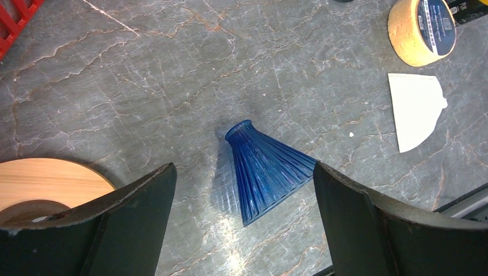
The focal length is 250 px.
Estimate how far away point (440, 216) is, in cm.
7.2
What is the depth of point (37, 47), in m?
0.20
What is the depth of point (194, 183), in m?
0.24
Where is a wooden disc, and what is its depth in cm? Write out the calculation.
Pixel: (46, 181)
Opposite edges: (55, 158), (57, 202)
Apparent size = sqrt((57 - 55)**2 + (202 - 158)**2) = 44 px
Actual size ~ 3.1 cm
Depth = focal length * actual size / apparent size = 250 * 3.1 / 44 = 17.6 cm
